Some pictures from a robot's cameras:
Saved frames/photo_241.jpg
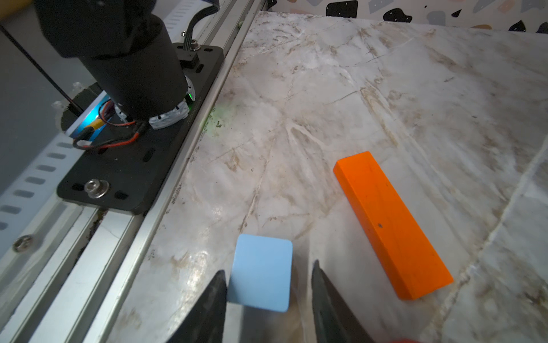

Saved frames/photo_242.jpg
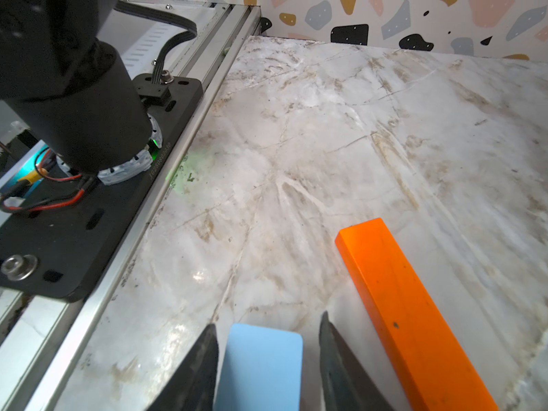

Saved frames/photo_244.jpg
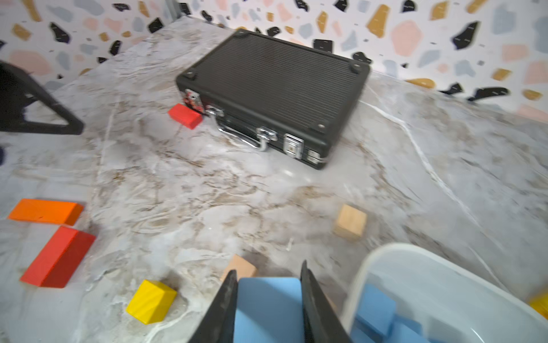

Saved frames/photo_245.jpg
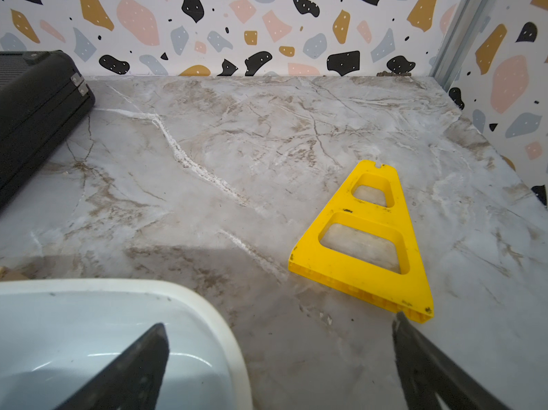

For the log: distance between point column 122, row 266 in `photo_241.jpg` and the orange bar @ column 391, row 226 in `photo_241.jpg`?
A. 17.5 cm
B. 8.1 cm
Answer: A
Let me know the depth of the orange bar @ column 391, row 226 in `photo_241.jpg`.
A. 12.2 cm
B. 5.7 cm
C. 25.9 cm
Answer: A
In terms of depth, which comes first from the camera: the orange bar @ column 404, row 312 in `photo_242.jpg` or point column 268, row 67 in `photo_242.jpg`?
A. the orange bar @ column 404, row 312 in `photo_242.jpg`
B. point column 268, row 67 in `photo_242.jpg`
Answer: A
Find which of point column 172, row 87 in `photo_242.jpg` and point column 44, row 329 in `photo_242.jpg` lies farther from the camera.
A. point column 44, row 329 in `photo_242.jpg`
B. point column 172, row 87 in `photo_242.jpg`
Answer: B
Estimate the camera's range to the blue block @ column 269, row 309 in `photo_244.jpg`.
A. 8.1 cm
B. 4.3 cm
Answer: A
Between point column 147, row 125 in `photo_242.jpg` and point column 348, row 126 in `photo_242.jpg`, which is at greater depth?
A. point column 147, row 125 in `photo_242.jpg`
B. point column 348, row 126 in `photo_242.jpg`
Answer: B
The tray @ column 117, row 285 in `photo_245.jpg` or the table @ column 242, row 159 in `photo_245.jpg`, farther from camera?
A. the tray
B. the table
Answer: B
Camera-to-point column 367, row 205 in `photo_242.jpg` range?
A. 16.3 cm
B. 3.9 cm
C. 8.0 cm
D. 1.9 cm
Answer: A
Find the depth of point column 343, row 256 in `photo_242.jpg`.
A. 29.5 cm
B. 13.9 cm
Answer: B
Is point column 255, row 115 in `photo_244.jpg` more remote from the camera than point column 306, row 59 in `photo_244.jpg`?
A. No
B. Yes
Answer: A
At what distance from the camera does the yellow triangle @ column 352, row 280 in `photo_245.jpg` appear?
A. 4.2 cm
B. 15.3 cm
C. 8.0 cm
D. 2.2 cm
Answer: B
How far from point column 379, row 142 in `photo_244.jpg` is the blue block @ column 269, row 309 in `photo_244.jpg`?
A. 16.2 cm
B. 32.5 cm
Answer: B
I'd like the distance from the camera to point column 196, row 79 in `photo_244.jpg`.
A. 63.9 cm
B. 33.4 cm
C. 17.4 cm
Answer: B
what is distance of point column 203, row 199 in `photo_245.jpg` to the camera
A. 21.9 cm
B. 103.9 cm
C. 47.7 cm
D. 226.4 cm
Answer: A
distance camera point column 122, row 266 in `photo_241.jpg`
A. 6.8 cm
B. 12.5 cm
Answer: B
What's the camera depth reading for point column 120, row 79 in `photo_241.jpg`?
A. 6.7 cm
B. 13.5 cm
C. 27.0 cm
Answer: B
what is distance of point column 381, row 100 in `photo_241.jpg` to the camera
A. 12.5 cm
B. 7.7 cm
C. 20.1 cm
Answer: C
